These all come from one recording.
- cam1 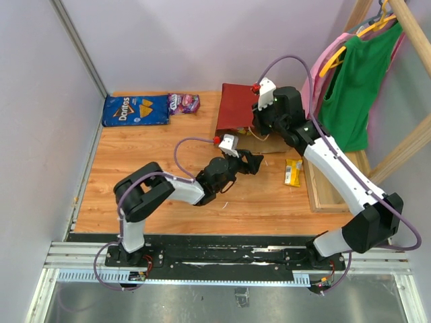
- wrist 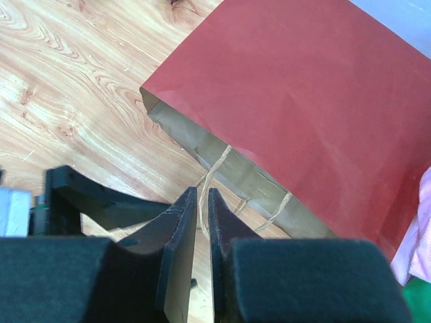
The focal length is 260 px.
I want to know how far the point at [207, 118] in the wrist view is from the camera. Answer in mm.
Approx. 281 millimeters.

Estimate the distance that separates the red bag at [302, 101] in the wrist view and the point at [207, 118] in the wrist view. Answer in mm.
Approx. 106 millimeters.

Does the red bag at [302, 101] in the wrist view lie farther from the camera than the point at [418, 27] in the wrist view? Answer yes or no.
No.

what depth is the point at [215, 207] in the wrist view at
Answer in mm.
Approx. 109 millimeters.

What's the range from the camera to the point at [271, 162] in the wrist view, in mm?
Approx. 250 millimeters.

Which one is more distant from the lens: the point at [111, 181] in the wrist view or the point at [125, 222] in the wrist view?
The point at [111, 181] in the wrist view.

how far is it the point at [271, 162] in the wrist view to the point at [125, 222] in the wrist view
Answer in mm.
Approx. 158 millimeters.

